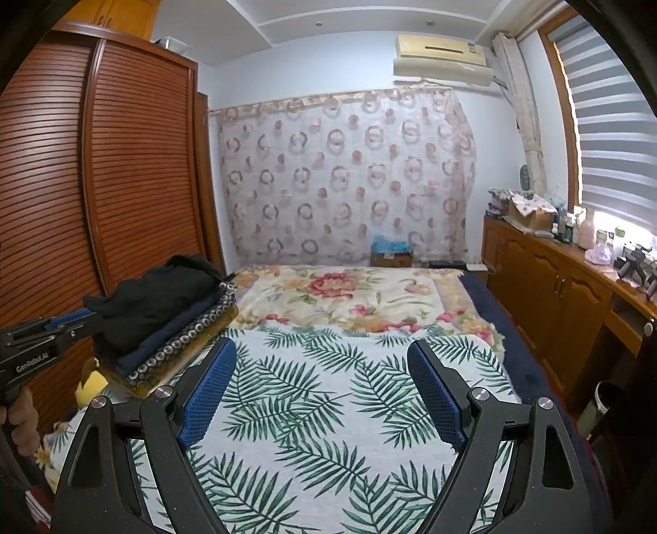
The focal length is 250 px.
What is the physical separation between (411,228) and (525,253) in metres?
0.985

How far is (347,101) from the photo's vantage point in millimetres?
1734

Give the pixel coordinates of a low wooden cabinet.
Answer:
[554,288]

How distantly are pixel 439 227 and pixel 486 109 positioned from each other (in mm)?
1202

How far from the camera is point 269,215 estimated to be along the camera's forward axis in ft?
7.174

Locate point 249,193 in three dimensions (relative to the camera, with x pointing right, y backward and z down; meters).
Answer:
(-0.652, -2.143, -0.709)

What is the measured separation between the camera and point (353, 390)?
32.9cm

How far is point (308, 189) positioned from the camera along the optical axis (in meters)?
2.057

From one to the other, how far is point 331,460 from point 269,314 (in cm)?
89.6

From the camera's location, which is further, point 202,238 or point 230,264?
point 230,264

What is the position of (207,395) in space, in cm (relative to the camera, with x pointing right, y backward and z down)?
(-4.2, -7.9, 4.5)

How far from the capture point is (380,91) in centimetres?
164.9

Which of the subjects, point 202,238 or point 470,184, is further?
point 470,184

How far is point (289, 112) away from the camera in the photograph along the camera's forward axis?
183.2 cm

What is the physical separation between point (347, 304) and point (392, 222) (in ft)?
3.787

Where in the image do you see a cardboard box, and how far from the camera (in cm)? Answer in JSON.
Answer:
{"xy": [392, 256], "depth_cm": 189.7}

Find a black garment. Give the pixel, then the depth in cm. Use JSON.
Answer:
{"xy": [164, 292], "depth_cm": 39.8}

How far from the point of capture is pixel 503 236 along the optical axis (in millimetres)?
1543

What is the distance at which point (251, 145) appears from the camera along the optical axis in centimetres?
198.0

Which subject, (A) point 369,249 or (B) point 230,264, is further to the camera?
(B) point 230,264
